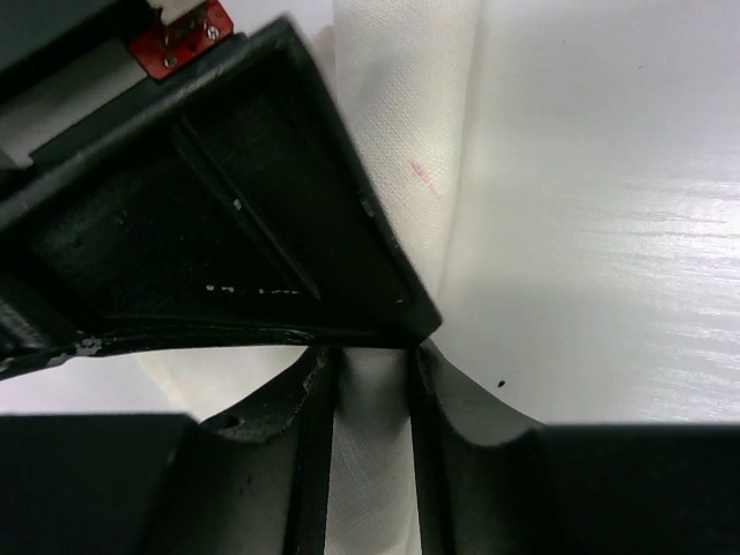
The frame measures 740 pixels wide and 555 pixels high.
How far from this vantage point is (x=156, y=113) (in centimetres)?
7.4

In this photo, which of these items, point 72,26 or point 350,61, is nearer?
point 72,26

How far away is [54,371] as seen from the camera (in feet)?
0.81

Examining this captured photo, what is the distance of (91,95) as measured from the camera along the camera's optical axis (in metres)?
0.08

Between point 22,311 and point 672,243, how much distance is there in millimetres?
146

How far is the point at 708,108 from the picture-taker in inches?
4.68

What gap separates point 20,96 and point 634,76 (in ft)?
0.48

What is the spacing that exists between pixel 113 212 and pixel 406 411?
0.10 m

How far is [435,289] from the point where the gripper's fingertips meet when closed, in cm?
2.6

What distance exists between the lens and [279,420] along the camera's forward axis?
0.08 metres

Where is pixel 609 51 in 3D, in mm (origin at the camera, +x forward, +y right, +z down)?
(130, 68, -66)

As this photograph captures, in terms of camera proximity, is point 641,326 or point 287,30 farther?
point 641,326

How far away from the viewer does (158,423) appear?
0.04m

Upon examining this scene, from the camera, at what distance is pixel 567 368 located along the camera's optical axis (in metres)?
0.13

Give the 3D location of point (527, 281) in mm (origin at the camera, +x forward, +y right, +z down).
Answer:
(138, 46, 1)

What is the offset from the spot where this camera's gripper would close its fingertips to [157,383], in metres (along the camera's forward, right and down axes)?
(0.061, -0.101, 0.030)

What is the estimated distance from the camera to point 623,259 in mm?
127

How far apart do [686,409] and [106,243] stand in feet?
0.46

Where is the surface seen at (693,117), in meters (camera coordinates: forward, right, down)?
(0.120, 0.085, -0.044)

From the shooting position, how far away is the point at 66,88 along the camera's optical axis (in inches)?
3.20

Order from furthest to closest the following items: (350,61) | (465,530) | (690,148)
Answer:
(350,61), (690,148), (465,530)

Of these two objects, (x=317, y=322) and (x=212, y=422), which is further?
(x=317, y=322)

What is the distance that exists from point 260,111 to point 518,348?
10.1 cm

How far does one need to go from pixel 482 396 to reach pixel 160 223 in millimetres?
69

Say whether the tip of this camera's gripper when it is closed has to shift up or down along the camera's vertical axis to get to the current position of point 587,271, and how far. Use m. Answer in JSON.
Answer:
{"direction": "up", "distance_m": 0.021}

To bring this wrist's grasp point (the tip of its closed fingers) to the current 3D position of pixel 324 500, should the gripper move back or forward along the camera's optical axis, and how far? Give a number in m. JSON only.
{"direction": "back", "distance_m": 0.046}

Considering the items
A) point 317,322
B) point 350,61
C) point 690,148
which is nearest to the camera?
point 317,322
